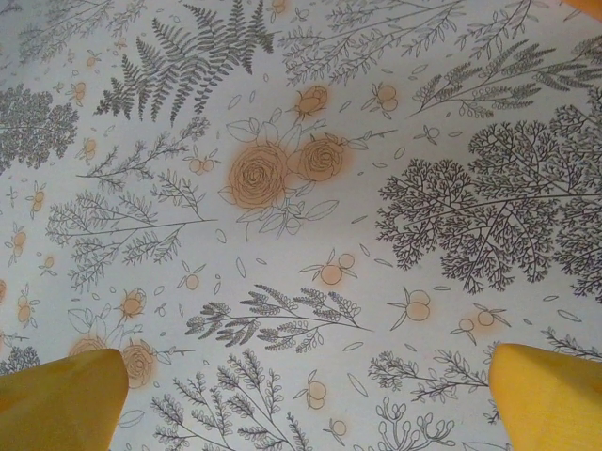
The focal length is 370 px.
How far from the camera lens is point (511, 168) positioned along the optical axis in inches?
7.05

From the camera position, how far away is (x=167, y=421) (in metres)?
0.215

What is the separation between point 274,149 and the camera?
228 mm

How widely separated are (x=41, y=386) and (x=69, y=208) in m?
0.251

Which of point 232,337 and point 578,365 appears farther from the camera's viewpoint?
point 232,337

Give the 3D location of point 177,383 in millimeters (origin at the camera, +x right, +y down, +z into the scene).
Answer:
(-76, 95, 218)

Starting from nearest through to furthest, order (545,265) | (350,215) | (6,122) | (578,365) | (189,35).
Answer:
(578,365) → (545,265) → (350,215) → (189,35) → (6,122)

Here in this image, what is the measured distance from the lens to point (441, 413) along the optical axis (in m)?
0.168

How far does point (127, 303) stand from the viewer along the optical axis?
0.796 feet

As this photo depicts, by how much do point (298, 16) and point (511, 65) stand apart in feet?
0.443

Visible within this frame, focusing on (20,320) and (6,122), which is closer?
(20,320)

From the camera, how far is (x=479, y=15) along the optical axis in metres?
0.200

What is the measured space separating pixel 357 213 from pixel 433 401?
99 millimetres

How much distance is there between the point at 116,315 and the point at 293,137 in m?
0.166

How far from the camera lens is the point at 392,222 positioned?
0.194m

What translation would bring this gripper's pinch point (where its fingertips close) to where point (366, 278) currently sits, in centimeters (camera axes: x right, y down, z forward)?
(3.2, -0.8, 9.9)

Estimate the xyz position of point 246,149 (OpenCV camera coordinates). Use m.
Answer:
(-0.036, -0.048, 0.235)

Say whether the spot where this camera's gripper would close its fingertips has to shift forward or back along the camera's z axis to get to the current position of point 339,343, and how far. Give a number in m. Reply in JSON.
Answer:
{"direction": "forward", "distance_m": 0.097}

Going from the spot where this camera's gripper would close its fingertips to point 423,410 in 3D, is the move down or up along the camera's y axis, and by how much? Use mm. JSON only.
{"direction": "down", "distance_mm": 51}

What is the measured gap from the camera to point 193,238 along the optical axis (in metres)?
0.235

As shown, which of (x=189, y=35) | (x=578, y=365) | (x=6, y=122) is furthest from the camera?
(x=6, y=122)

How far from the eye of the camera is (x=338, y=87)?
221 mm

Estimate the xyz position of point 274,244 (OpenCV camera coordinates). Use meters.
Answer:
(-0.017, 0.011, 0.215)

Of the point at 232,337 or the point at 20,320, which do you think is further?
the point at 20,320

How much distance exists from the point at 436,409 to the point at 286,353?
79mm

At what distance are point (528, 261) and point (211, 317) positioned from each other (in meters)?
0.171

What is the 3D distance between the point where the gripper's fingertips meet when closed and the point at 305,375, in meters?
0.109
